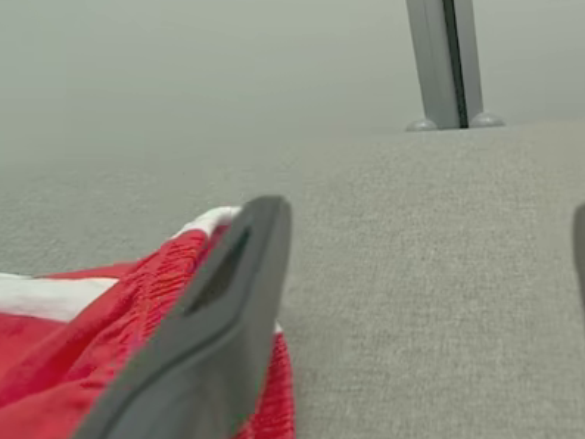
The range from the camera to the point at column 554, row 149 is 38.8 cm.
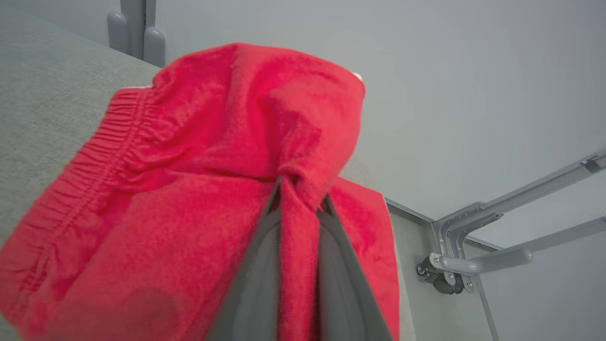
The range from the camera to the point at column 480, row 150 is 59.1 cm.
